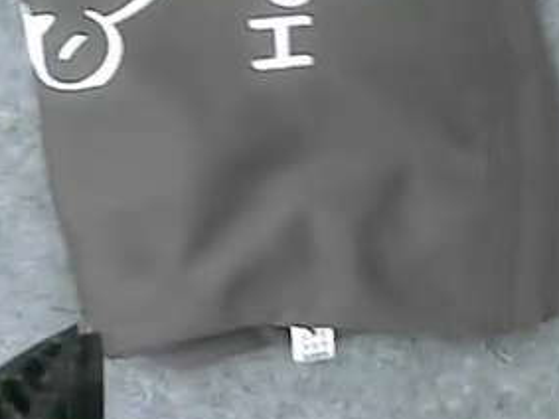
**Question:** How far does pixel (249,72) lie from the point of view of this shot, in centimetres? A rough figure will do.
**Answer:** 29 centimetres

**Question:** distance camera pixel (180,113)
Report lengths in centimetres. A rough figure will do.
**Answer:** 29 centimetres

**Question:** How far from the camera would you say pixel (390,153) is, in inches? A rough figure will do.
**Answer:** 12 inches

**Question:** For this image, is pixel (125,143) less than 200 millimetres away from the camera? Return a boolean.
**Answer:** False

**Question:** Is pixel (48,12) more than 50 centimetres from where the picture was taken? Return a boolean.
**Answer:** False

